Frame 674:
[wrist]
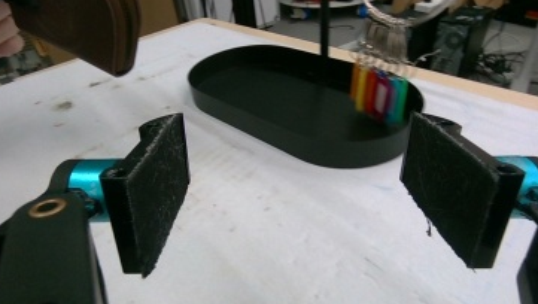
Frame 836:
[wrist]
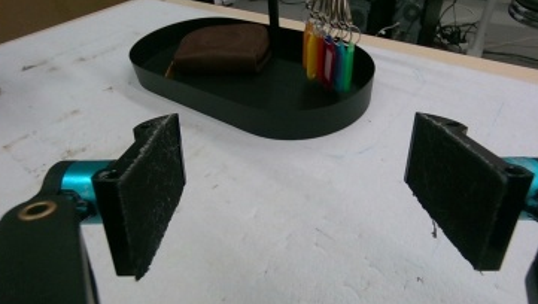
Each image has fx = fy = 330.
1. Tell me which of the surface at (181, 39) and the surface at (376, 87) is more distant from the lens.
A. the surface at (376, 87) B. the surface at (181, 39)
B
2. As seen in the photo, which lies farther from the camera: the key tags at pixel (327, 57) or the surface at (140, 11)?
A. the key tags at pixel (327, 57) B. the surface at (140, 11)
B
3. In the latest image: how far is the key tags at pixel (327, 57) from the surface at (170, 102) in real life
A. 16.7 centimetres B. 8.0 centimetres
A
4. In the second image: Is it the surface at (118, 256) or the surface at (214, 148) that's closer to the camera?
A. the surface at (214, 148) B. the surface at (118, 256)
B
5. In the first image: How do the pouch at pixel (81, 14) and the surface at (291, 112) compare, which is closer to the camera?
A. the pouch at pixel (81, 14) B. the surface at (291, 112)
A
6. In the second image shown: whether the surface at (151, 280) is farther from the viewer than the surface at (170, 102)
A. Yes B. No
B
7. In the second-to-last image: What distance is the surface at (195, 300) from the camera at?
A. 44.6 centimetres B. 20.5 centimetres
B
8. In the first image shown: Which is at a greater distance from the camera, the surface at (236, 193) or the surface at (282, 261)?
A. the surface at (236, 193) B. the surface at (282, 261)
A
